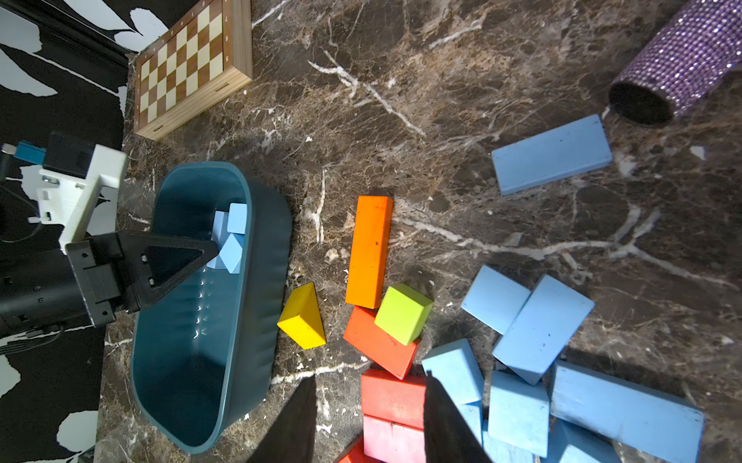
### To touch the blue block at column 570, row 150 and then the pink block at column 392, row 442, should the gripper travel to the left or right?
left

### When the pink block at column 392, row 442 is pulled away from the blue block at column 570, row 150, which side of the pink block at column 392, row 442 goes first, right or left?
left

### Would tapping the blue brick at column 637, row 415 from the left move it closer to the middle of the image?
no

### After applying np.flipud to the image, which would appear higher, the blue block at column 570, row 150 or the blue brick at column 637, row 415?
the blue brick

